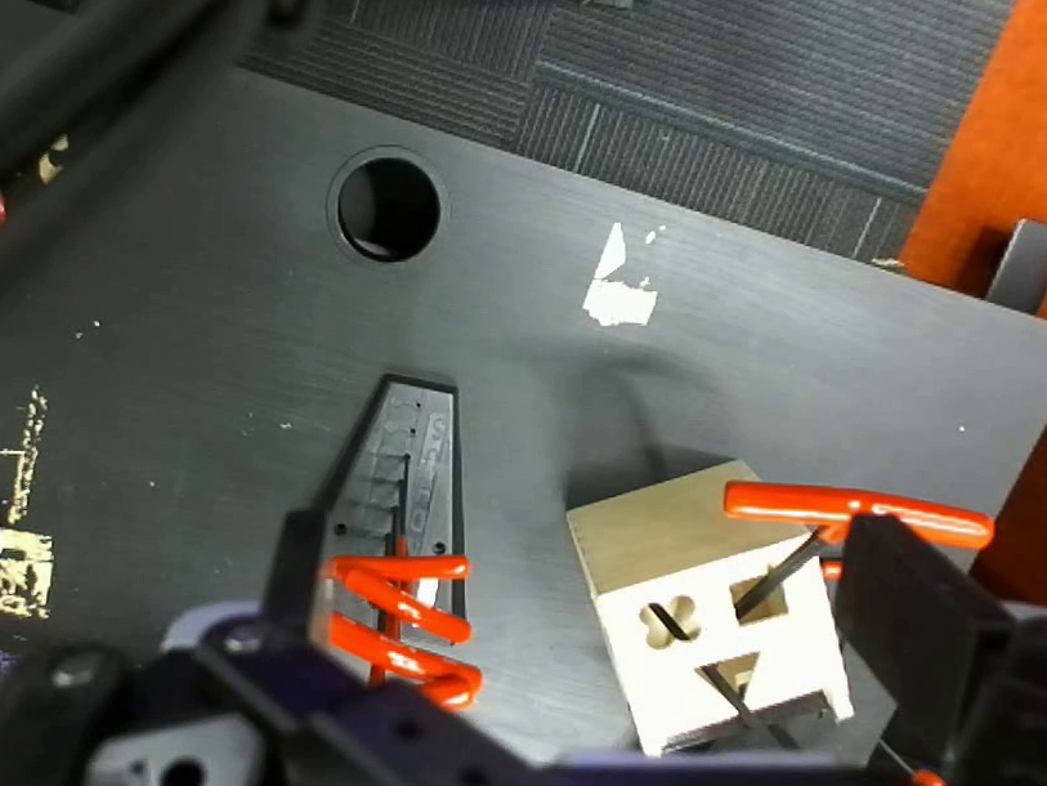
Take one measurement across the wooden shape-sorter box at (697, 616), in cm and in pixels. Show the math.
Physical size: about 14.3 cm
Endpoints: (608, 644), (822, 579)
Size in pixels = sqrt((822 - 608)^2 + (644 - 579)^2) = 224 px
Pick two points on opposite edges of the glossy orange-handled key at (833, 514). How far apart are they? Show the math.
Physical size: about 13.4 cm
Endpoints: (724, 506), (992, 528)
Size in pixels = sqrt((992 - 724)^2 + (528 - 506)^2) = 269 px
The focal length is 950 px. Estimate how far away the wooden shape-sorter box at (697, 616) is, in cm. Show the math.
Distance from the camera = focal length * physical size / size in pixels = 950 * 14.3 / 224 = 60.6 cm
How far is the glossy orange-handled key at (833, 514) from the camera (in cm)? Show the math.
Distance from the camera = focal length * physical size / size in pixels = 950 * 13.4 / 269 = 47.3 cm
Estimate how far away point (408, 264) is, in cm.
68.4
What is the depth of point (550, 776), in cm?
8.4
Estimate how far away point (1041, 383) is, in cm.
70.7
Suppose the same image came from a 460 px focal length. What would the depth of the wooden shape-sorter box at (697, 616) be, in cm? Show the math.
Distance from the camera = focal length * physical size / size in pixels = 460 * 14.3 / 224 = 29.4 cm
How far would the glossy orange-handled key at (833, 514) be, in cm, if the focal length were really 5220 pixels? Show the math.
Distance from the camera = focal length * physical size / size in pixels = 5220 * 13.4 / 269 = 260.0 cm
